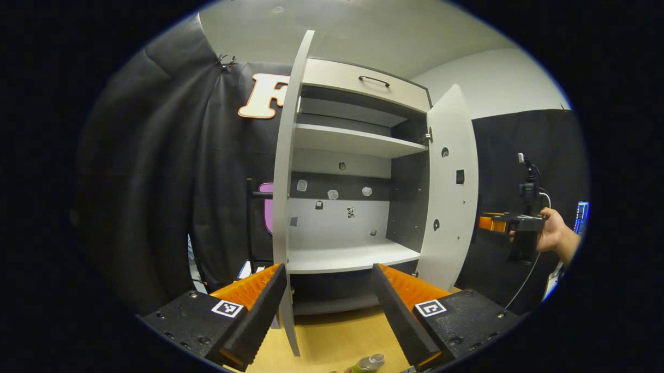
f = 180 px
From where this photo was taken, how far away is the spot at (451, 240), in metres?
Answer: 0.403m
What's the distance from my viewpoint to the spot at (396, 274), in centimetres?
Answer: 11.8cm
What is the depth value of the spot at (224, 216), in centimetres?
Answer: 65.5cm
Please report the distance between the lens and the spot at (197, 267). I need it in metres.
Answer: 0.547m
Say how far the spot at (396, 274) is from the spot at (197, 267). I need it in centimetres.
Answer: 87.8cm
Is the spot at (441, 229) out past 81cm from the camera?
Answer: No
